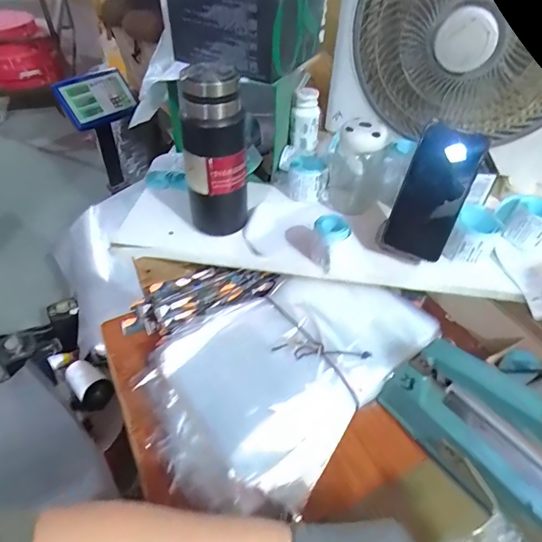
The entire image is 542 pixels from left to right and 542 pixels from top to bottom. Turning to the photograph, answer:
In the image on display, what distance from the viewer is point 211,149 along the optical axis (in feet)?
1.639

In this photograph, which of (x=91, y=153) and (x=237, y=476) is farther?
(x=91, y=153)

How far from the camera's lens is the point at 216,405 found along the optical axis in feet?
1.556

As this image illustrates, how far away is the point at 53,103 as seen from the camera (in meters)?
1.955

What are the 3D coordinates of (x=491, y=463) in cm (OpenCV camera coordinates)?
(23.3, 20.4, 43.2)

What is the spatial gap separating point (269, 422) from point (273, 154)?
42.2 cm

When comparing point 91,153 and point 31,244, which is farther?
point 91,153

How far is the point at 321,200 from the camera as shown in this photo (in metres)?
0.650

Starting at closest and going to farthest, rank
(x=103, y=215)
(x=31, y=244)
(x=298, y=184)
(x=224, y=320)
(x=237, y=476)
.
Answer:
(x=237, y=476) → (x=224, y=320) → (x=298, y=184) → (x=103, y=215) → (x=31, y=244)

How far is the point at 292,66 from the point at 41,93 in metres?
1.853

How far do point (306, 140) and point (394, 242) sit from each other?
0.277 meters

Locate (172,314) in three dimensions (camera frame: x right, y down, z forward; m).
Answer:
(-0.139, 0.062, 0.576)

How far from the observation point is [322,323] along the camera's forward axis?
1.747 ft

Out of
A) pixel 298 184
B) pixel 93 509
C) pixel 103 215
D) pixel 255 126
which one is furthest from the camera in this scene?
pixel 103 215

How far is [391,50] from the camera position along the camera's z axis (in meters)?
0.633

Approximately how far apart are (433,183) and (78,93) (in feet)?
3.862

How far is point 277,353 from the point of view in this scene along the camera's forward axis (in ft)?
1.656

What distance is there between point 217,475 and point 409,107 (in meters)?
0.602

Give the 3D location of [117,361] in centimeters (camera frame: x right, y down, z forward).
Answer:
(-21.6, 12.7, 57.4)

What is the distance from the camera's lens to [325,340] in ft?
1.681

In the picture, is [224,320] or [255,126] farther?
[255,126]

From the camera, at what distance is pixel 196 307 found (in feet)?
1.925

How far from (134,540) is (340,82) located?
692mm
